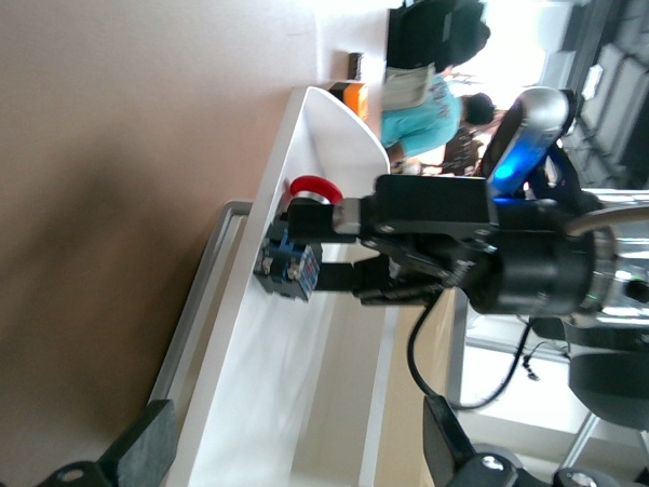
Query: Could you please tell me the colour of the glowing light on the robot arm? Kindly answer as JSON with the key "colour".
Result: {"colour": "blue"}
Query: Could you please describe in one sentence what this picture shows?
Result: A sideways view shows a black robot arm with a lit section reaching over an open white drawer-like compartment, with people in the background.
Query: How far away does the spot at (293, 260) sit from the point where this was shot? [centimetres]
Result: about 27.0 cm
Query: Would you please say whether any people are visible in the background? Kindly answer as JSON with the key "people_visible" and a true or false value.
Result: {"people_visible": true}
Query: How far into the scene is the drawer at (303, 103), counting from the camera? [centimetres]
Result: about 31.3 cm
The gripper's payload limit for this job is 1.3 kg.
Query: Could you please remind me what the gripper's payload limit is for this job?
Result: The payload limit is 1.3 kg.
